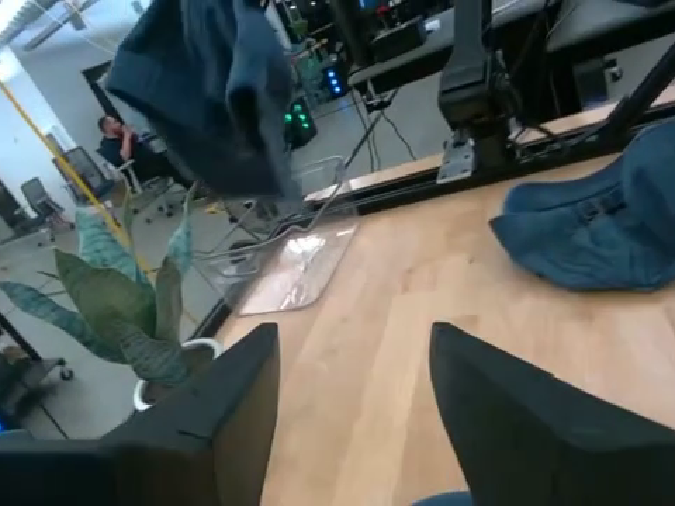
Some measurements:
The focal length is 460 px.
greater camera distance (the spot at (x=107, y=347), the spot at (x=197, y=364)) - The spot at (x=197, y=364)
depth reading for the spot at (x=380, y=388) - 0.408 m
farther from viewpoint the spot at (x=643, y=23) vs the spot at (x=114, y=354) - The spot at (x=643, y=23)
the spot at (x=197, y=364) distance from the spot at (x=643, y=23) - 0.975 m
